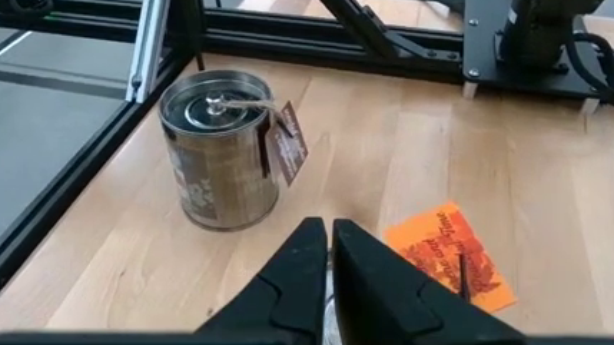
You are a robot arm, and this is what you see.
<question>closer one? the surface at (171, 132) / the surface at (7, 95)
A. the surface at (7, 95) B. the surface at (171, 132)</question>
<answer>B.</answer>
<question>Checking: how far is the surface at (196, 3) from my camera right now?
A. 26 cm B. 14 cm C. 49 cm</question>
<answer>C.</answer>
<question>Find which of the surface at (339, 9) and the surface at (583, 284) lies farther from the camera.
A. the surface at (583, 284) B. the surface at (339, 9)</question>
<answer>B.</answer>
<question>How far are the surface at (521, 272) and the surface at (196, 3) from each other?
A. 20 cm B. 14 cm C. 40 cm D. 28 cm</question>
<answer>C.</answer>
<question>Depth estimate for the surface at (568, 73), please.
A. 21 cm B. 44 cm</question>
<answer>B.</answer>
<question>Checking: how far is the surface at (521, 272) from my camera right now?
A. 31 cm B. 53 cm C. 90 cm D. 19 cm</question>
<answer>A.</answer>
